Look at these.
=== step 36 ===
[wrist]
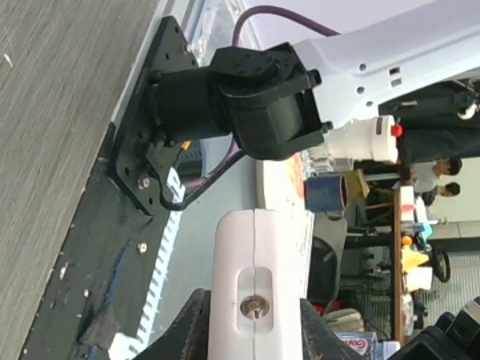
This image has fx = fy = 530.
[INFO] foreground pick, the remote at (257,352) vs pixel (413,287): the remote at (257,352)
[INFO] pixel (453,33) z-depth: 39.7 cm
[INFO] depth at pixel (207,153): 59.3 cm
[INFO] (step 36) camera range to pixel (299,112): 41.6 cm
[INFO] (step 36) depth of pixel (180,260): 51.5 cm
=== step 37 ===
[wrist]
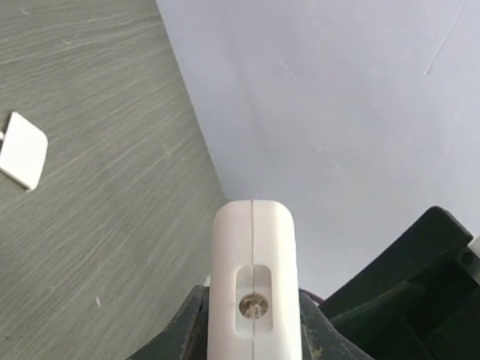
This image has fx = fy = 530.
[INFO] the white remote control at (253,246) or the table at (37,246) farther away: the table
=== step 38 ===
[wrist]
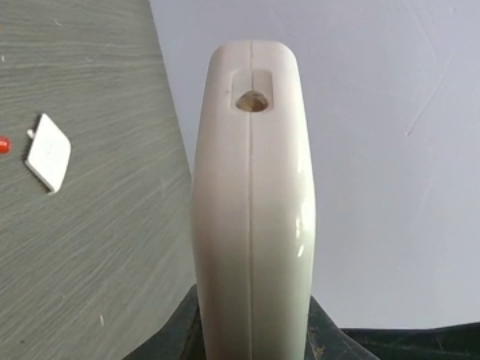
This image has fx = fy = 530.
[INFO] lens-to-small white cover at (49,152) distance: 36.4 cm
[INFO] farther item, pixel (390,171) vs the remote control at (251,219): pixel (390,171)
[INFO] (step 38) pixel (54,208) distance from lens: 36.4 cm
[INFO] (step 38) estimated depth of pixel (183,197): 67.8 cm
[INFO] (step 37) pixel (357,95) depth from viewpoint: 70.7 cm
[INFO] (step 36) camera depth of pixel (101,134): 41.8 cm
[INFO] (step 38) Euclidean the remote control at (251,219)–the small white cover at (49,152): 32.1 cm
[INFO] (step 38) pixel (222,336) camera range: 8.0 cm
